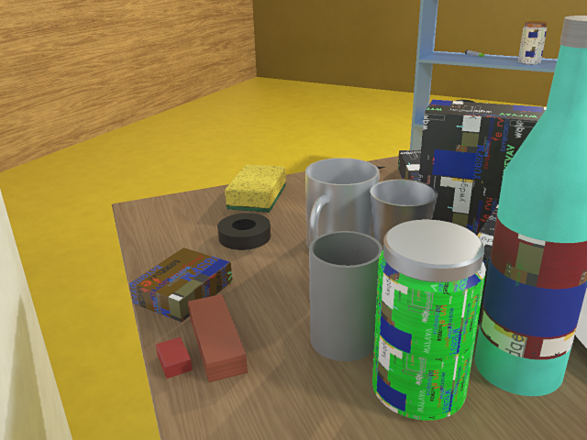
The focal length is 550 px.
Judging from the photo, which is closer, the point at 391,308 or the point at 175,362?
the point at 391,308

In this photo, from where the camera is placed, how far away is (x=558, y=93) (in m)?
0.385

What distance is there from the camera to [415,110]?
2.373m

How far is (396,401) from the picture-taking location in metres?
0.445

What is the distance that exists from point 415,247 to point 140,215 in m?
0.508

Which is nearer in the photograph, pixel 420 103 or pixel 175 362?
pixel 175 362

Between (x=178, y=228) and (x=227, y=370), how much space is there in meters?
0.313

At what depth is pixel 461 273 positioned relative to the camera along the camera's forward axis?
1.268 feet

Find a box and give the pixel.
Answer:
(180, 282)

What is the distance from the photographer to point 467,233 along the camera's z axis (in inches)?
16.62

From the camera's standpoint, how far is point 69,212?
2.347 m

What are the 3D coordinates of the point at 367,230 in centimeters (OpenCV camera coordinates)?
(9.0, 1.3, 67.0)

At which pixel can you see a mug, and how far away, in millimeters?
[339,199], 640 millimeters

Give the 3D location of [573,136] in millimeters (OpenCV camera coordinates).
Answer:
(196, -59, 385)

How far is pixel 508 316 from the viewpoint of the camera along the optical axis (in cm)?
44.9

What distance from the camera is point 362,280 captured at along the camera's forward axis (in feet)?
1.569

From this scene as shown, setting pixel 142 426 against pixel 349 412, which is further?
pixel 142 426

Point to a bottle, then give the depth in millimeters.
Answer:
(541,239), 407 millimeters

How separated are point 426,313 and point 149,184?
2.341 m

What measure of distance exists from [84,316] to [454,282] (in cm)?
151.3
